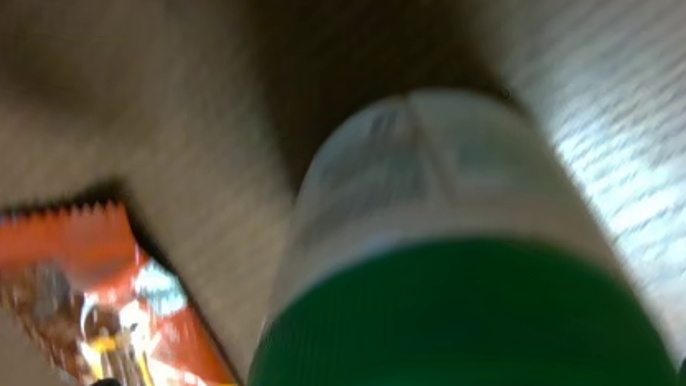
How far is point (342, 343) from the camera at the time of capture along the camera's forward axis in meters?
0.063

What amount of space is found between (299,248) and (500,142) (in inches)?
1.63

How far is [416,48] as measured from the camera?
121mm

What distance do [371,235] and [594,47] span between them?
3.03 inches

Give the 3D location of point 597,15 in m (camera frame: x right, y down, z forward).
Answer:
(0.056, -0.039, 0.114)

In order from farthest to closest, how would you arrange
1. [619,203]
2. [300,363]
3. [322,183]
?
[619,203]
[322,183]
[300,363]

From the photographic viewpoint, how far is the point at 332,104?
129 millimetres

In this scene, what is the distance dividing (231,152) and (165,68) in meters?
0.024

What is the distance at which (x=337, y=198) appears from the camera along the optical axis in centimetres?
9.2

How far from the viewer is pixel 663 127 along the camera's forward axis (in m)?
0.124

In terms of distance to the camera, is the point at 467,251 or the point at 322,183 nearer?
the point at 467,251

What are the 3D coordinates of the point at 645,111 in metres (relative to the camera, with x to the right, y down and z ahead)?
(0.072, -0.020, 0.123)

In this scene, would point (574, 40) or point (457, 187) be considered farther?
point (574, 40)

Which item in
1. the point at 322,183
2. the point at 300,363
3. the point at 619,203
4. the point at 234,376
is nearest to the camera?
the point at 300,363

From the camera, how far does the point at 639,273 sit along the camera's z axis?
0.145m

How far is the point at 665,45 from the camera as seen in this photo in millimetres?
115

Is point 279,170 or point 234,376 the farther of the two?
point 234,376

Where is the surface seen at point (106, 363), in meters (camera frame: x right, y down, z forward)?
(-0.065, 0.048, 0.152)

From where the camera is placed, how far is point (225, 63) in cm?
12.6

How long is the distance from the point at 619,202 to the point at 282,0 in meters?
0.097

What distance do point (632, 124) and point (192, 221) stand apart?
0.116 m

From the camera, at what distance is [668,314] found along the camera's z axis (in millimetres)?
152

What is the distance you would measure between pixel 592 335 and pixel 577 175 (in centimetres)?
8.3
